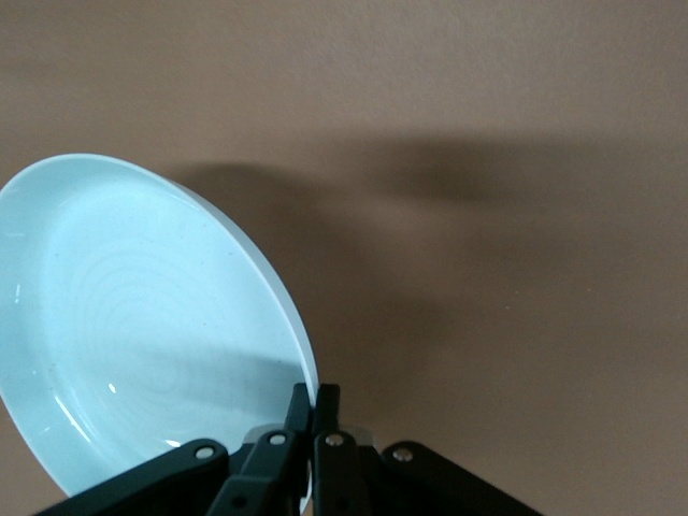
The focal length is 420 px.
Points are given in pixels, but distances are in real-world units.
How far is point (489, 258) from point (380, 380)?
0.346ft

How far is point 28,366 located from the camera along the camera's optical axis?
8.35 inches

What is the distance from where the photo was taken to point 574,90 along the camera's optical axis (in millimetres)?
194

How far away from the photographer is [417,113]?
0.691 ft

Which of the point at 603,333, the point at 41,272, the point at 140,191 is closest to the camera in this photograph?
the point at 140,191

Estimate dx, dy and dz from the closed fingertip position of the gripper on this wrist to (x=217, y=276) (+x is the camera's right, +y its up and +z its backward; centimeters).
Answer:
(-4.3, 5.3, -1.0)

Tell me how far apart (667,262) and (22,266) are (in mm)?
323

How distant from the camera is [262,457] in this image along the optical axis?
0.364 ft

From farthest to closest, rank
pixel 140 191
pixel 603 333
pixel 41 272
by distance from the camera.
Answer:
pixel 603 333
pixel 41 272
pixel 140 191

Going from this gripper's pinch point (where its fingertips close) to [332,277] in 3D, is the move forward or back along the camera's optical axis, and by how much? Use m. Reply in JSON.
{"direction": "forward", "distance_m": 0.087}

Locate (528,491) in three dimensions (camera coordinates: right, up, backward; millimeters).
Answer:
(123, -157, -279)

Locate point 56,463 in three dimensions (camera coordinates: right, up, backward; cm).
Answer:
(-14.8, -10.4, -21.0)

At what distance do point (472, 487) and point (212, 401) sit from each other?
0.443ft

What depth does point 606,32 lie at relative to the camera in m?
0.184

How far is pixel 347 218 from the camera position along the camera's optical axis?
0.777ft

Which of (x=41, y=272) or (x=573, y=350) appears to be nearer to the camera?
(x=41, y=272)

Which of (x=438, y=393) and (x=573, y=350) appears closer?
(x=573, y=350)

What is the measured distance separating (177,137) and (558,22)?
0.668 feet

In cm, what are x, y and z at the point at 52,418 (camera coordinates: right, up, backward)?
(-15.4, -8.3, -21.5)

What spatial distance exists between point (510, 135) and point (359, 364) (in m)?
0.161

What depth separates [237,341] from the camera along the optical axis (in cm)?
18.0

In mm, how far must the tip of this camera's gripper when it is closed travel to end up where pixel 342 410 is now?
127

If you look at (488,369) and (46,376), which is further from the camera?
(488,369)

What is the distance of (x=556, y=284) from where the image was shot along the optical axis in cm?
22.7

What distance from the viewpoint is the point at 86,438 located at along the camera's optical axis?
21.9 centimetres

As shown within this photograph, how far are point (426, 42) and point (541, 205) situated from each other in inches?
3.95

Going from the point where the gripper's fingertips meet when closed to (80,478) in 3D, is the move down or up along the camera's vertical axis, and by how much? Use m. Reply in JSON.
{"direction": "down", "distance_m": 0.053}
